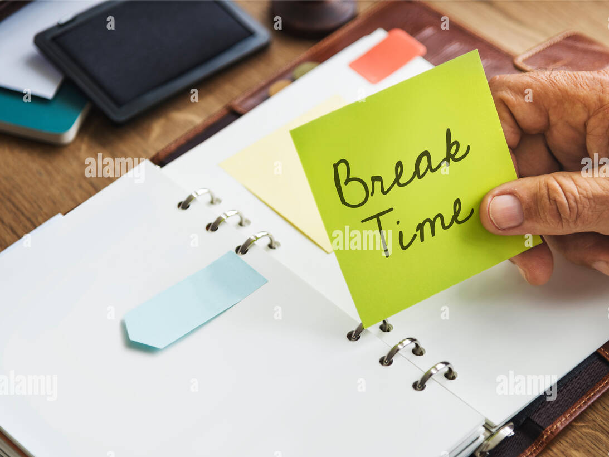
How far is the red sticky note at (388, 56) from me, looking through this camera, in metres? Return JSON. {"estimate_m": 0.520}
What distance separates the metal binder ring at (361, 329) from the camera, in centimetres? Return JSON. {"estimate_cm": 40.2}
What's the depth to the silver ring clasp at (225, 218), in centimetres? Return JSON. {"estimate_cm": 43.4}
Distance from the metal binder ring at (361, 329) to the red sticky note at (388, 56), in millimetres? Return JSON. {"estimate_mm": 180}
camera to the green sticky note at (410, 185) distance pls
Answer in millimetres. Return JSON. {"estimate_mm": 391}
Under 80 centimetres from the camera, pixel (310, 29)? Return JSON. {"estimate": true}
